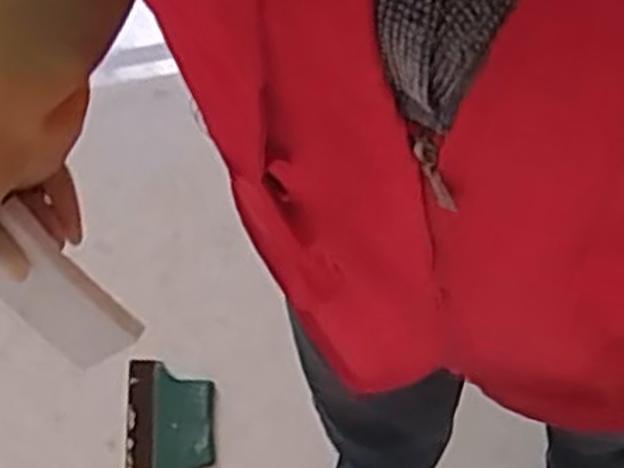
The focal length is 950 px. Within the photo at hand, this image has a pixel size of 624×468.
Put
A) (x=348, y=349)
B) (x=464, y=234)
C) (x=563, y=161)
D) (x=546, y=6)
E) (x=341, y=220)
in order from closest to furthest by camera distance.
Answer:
(x=546, y=6)
(x=563, y=161)
(x=464, y=234)
(x=341, y=220)
(x=348, y=349)

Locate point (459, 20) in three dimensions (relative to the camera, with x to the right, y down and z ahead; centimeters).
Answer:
(3.8, -5.5, 24.3)

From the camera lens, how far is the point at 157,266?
5.031 ft

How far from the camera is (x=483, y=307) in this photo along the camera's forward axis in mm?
422

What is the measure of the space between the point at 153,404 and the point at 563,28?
1.270 metres

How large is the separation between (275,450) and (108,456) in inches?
9.52

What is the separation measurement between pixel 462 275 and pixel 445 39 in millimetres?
166

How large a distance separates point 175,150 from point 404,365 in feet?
3.561

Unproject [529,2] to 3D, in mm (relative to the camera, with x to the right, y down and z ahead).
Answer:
(51, -54, 220)

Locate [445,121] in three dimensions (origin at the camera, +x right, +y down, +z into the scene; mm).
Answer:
(39, -33, 277)

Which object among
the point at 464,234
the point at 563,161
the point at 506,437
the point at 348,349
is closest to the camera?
the point at 563,161

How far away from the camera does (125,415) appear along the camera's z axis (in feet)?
4.663

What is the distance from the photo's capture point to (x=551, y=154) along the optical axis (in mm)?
258

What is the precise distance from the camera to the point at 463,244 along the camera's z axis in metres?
0.360

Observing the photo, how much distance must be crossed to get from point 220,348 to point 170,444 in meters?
0.164

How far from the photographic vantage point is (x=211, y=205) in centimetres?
159.4

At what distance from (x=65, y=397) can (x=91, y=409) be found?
1.97 inches

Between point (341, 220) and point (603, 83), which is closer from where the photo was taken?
point (603, 83)

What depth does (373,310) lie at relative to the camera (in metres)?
0.537

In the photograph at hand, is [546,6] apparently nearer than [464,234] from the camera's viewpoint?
Yes

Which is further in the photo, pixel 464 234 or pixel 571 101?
pixel 464 234

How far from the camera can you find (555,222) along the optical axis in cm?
29.1

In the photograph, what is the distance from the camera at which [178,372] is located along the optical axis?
1.436 meters
